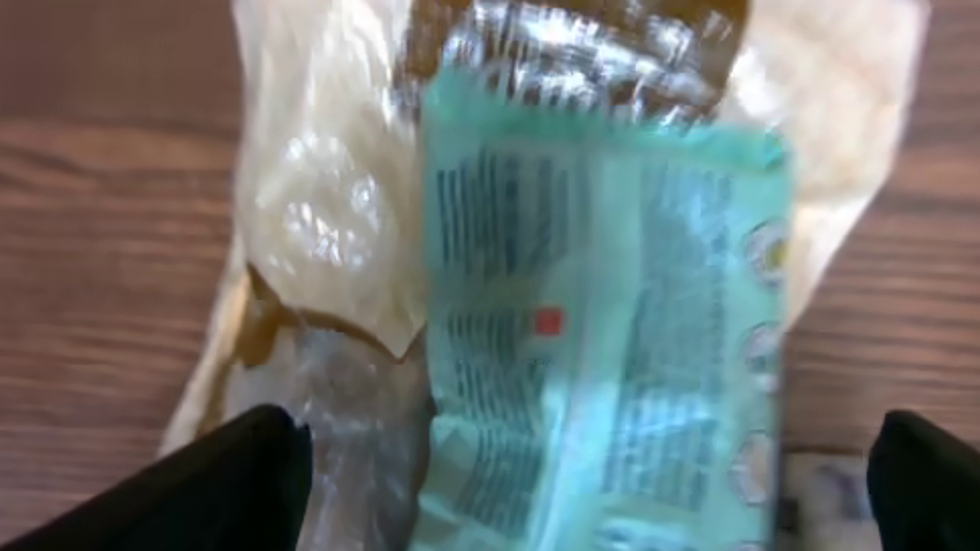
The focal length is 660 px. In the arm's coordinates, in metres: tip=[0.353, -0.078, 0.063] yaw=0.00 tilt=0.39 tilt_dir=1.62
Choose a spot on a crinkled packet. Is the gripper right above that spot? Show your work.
Crinkled packet: pixel (592, 312)
Spot straight below the gripper: (571, 394)
Gap right in the picture ≈ 0.003 m
Gap up in the picture ≈ 0.015 m
Picture right, in the arm's axes = (cos(yaw), sin(yaw)) = (cos(0.00), sin(0.00)) = (1.000, 0.000)
Picture up, in the arm's axes = (-sin(yaw), cos(yaw)) = (0.000, 1.000)
Move = gap right × picture right + gap up × picture up = 0.003 × (1.000, 0.000) + 0.015 × (0.000, 1.000) = (0.003, 0.015) m
New position = tip + move = (0.353, -0.078) + (0.003, 0.015) = (0.356, -0.063) m
Length of the move = √(0.003² + 0.015²) = 0.015 m
Lined up (within 0.02 m)? 0.015 < 0.02, so yes
